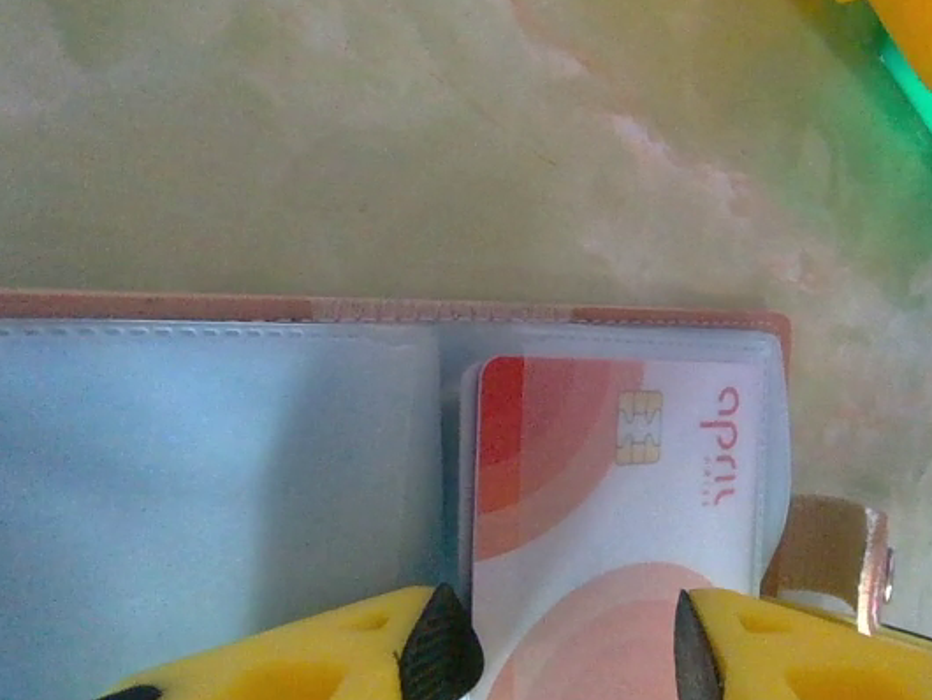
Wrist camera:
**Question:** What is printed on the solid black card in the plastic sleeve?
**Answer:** The card in the sleeve isn't black; it's white with red and pink curved shapes, a chip and red lettering.

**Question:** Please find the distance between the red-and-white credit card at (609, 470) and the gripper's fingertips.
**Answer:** 0.017 metres

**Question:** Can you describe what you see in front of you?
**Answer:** I see an open card holder with clear plastic sleeves and a brownish-pink edge lying on a marbled surface. A white card with red and pink curved shapes sits in the right-hand sleeve, and there is a strap with a metal snap at the side. My yellow gripper jaws with dark tips reach in from the bottom, and something orange and green shows in the top right corner.

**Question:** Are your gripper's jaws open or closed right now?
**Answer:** My gripper's jaws are open, with a clear gap between the tips.

